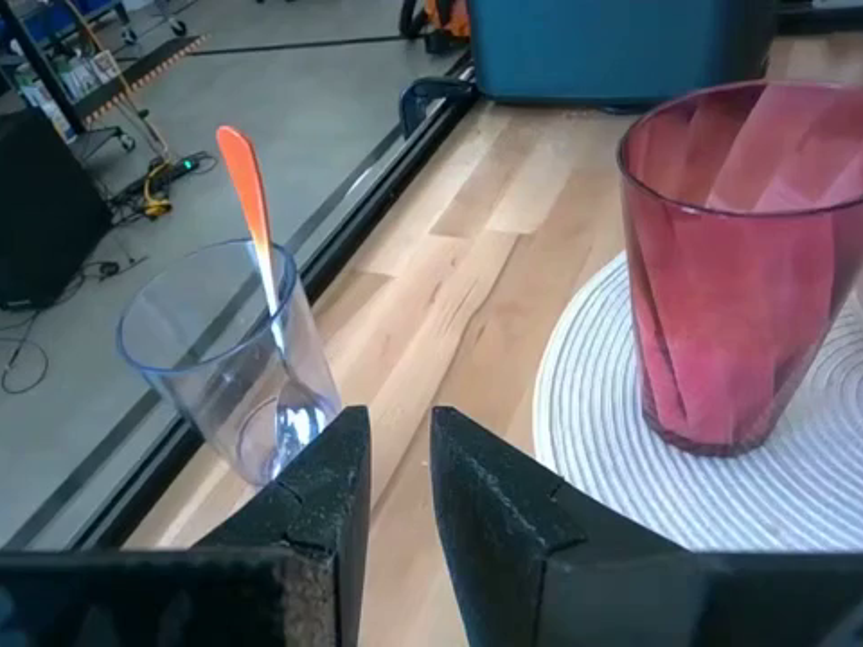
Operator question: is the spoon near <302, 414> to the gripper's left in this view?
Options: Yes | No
Yes
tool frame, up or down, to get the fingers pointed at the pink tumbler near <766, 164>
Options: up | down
up
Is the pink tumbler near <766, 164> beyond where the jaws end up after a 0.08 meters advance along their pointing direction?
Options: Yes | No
Yes
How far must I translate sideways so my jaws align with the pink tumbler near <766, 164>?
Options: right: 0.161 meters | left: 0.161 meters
right: 0.161 meters
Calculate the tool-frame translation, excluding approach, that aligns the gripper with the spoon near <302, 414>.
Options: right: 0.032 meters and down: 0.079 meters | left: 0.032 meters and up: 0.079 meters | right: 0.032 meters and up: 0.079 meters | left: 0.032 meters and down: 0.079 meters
left: 0.032 meters and down: 0.079 meters
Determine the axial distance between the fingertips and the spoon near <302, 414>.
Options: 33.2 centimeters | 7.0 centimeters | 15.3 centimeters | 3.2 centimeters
15.3 centimeters
